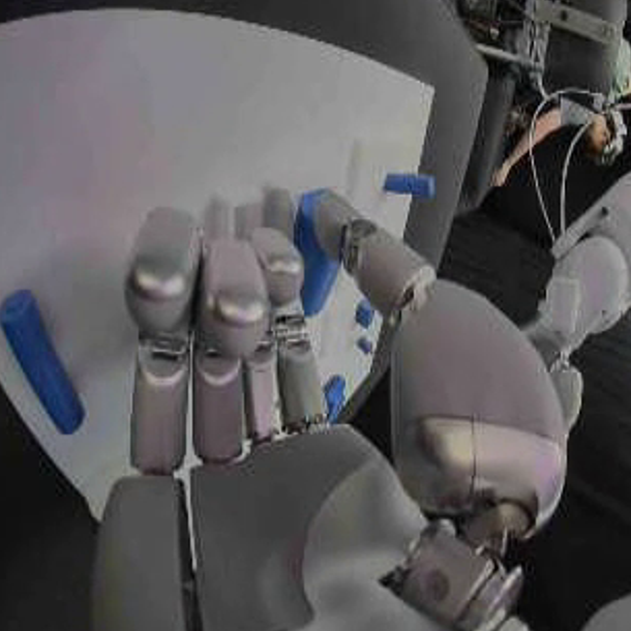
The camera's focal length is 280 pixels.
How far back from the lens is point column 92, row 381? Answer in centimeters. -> 11.4cm.
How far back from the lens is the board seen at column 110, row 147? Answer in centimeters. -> 8.3cm.
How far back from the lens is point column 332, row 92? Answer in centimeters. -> 15.6cm.
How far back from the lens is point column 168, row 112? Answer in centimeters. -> 9.4cm.
